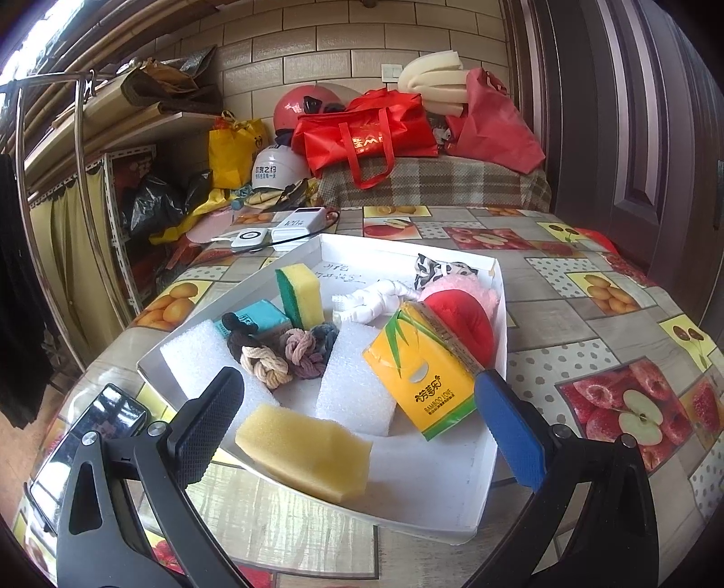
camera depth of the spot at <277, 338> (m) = 0.22
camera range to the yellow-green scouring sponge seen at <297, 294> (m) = 0.22
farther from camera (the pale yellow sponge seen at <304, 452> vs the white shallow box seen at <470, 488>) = white shallow box
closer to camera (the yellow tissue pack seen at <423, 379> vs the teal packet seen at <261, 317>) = yellow tissue pack
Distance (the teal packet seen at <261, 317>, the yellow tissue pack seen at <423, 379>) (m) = 0.15
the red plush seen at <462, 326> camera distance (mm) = 178
